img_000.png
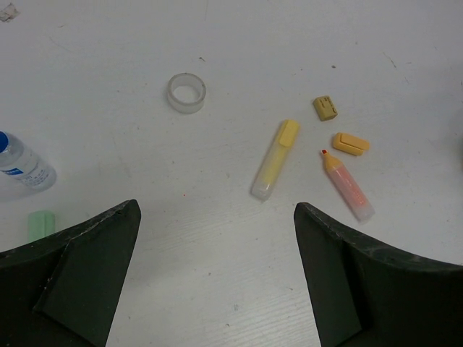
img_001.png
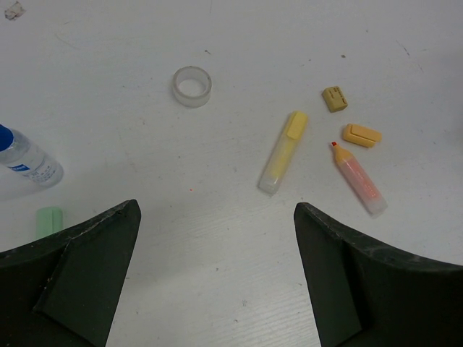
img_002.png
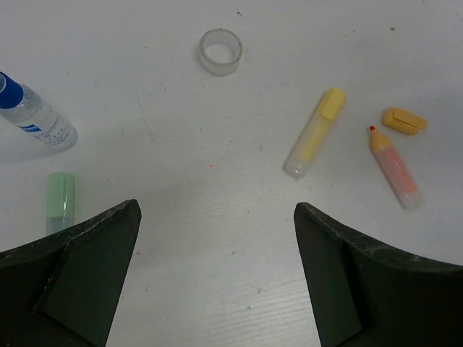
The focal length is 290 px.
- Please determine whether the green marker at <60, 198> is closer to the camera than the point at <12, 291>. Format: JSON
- {"result": false}
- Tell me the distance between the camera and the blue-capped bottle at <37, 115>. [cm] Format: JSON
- {"result_cm": 23.2}
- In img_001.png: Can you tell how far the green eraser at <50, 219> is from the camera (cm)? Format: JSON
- {"result_cm": 29.1}
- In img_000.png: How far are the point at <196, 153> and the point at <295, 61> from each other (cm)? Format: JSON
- {"result_cm": 21.9}
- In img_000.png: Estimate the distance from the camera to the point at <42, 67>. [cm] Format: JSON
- {"result_cm": 36.4}
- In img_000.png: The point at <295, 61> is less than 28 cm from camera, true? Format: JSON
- {"result": false}
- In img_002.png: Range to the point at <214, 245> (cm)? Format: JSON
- {"result_cm": 29.1}
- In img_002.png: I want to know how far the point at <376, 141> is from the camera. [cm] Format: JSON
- {"result_cm": 32.6}
